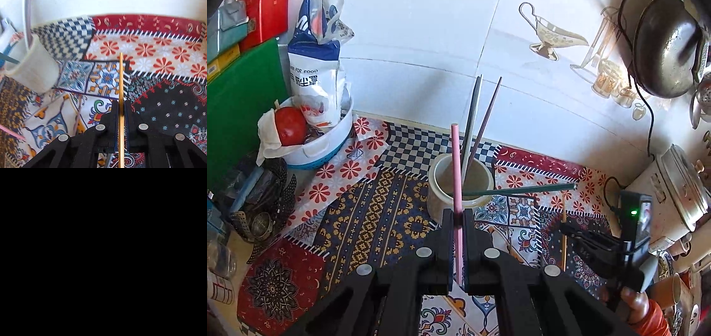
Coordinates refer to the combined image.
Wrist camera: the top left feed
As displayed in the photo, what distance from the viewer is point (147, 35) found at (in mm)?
226

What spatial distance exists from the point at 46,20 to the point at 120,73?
0.969 feet

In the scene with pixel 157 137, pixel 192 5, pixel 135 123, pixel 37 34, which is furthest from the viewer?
pixel 37 34

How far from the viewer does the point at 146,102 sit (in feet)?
0.56

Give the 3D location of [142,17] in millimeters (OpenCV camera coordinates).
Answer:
(76, -133, 198)

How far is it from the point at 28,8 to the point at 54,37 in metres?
0.16

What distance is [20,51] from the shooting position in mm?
194

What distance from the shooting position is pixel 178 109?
5.94 inches

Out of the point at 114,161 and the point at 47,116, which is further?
the point at 47,116

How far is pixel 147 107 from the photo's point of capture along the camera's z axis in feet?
0.54

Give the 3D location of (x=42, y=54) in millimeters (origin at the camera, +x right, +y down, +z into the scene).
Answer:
(-108, -48, 183)

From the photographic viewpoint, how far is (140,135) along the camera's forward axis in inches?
2.84

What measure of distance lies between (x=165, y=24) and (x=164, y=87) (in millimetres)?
130

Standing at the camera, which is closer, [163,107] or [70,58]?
[163,107]

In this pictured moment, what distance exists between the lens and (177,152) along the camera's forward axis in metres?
0.05

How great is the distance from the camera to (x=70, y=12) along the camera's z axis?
24.4 centimetres

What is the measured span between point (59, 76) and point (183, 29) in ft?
0.91

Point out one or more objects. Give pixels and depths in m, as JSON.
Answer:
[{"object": "yellow chopstick", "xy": [120, 78], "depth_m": 0.138}, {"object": "patterned cloth", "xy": [189, 101], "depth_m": 0.150}]
